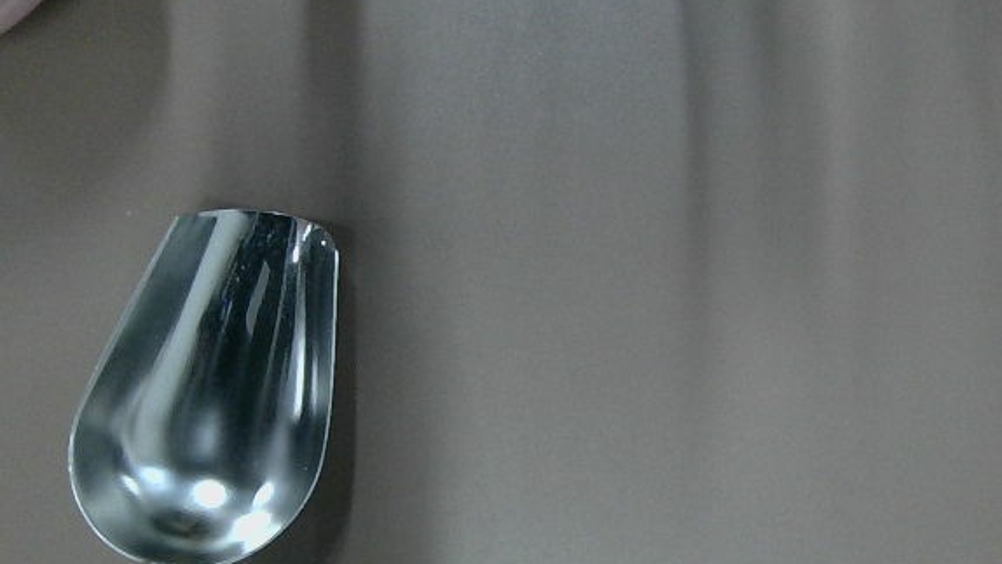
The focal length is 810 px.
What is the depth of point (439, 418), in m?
0.307
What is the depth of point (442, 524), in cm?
30.6
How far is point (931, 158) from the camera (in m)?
0.307
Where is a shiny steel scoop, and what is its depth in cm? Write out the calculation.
Pixel: (206, 385)
Opposite edges: (71, 431), (285, 529)
Apparent span = sqrt((285 - 71)^2 + (529 - 431)^2) = 235 px
Actual span ≈ 7.9 cm
Distance from the camera = focal length * actual span / apparent span = 810 * 7.9 / 235 = 27.2 cm
